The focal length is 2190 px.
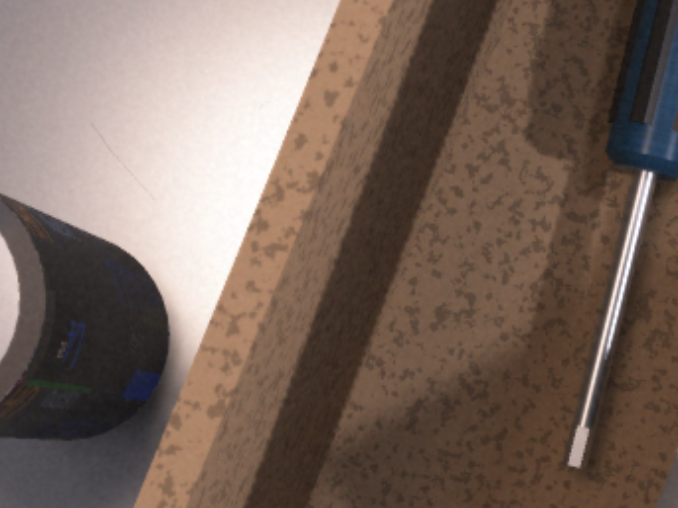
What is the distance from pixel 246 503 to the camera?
0.45 m

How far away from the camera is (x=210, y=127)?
56.4 centimetres

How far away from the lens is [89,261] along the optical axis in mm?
483

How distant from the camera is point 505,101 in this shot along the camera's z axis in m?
0.55

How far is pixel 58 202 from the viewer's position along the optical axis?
22.33 inches

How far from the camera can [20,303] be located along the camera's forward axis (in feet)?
1.41

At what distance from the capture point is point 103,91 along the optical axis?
0.57m

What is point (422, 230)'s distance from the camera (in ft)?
1.81

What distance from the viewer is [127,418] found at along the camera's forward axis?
552 millimetres
